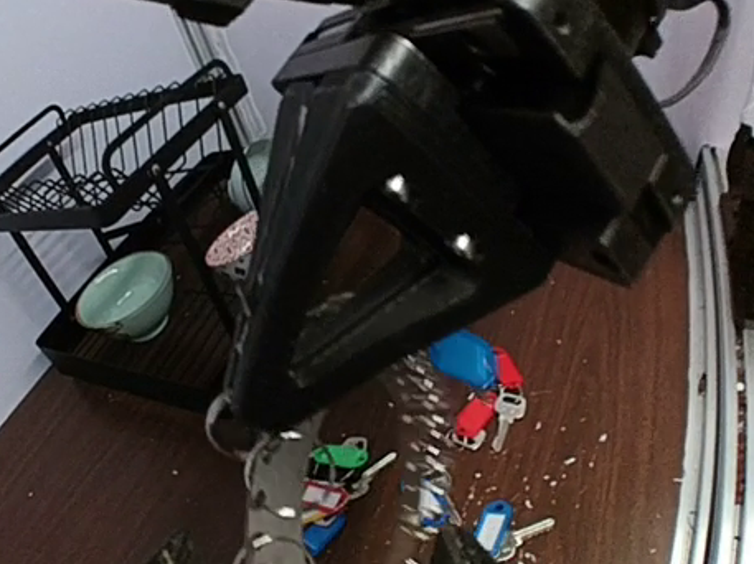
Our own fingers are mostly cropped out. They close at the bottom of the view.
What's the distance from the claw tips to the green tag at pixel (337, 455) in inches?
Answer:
14.0 in.
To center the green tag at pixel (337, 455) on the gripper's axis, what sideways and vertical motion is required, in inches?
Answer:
0.5 in right; 9.1 in down.
